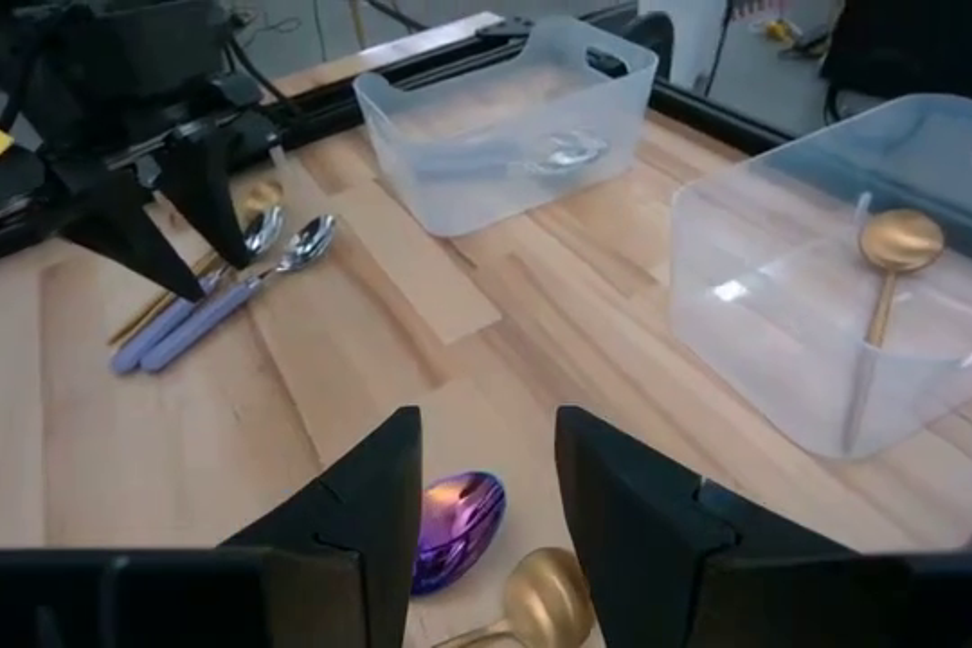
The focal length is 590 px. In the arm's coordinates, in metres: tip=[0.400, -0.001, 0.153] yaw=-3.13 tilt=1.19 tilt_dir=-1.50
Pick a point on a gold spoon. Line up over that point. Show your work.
Gold spoon: pixel (548, 611)
Spot straight below the gripper: below the picture
Error right in the picture: about 0.007 m
Error up in the picture: about 0.021 m
Picture right, in the arm's axes = (cos(yaw), sin(yaw)) = (cos(-3.13), sin(-3.13)) = (-1.000, -0.012)
Picture up, in the arm's axes = (-sin(yaw), cos(yaw)) = (0.012, -1.000)
Move = error right * picture right + error up * picture up = 0.007 * (-1.000, -0.012) + 0.021 * (0.012, -1.000) = (-0.007, -0.021) m
New position = tip + move = (0.400, -0.001) + (-0.007, -0.021) = (0.393, -0.022) m
Distance to move = sqrt((-0.007)^2 + (-0.021)^2) = 0.022 m
Lined up before moving (within 0.02 m)? 0.022 >= 0.02, so no
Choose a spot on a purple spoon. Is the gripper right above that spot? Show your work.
Purple spoon: pixel (465, 497)
Spot straight below the gripper: below the picture
Error right in the picture: about -0.021 m
Error up in the picture: about 0.064 m
Picture right, in the arm's axes = (cos(yaw), sin(yaw)) = (cos(-3.13), sin(-3.13)) = (-1.000, -0.012)
Picture up, in the arm's axes = (-sin(yaw), cos(yaw)) = (0.012, -1.000)
Move = error right * picture right + error up * picture up = -0.021 * (-1.000, -0.012) + 0.064 * (0.012, -1.000) = (0.022, -0.064) m
New position = tip + move = (0.400, -0.001) + (0.022, -0.064) = (0.422, -0.065) m
Distance to move = sqrt(0.022^2 + (-0.064)^2) = 0.068 m
Lined up (within 0.02 m)? 0.068 >= 0.02, so no
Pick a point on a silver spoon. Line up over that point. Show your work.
Silver spoon: pixel (308, 245)
Spot straight below the gripper: below the picture
Error right in the picture: about -0.130 m
Error up in the picture: about 0.279 m
Picture right, in the arm's axes = (cos(yaw), sin(yaw)) = (cos(-3.13), sin(-3.13)) = (-1.000, -0.012)
Picture up, in the arm's axes = (-sin(yaw), cos(yaw)) = (0.012, -1.000)
Move = error right * picture right + error up * picture up = -0.130 * (-1.000, -0.012) + 0.279 * (0.012, -1.000) = (0.133, -0.277) m
New position = tip + move = (0.400, -0.001) + (0.133, -0.277) = (0.533, -0.278) m
Distance to move = sqrt(0.133^2 + (-0.277)^2) = 0.307 m
Lined up before moving (within 0.02 m)? 0.307 >= 0.02, so no
